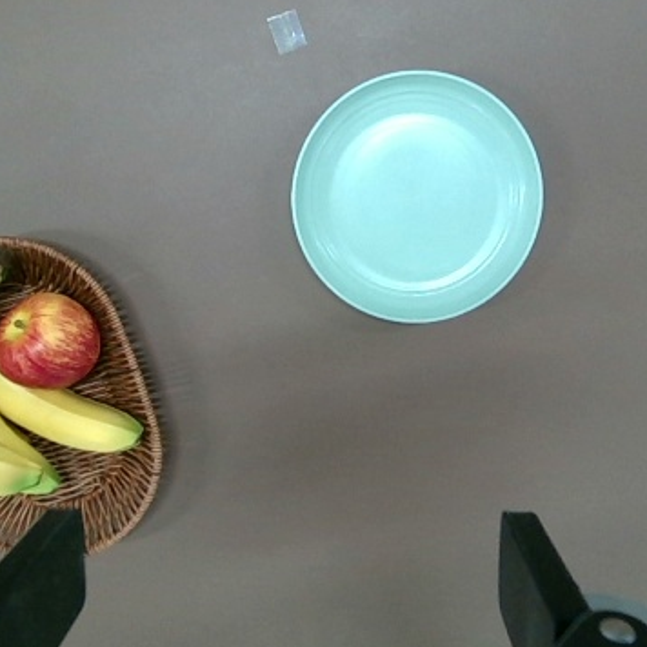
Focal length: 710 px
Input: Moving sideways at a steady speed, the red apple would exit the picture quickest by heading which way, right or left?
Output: left
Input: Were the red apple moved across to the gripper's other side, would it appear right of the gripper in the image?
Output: yes
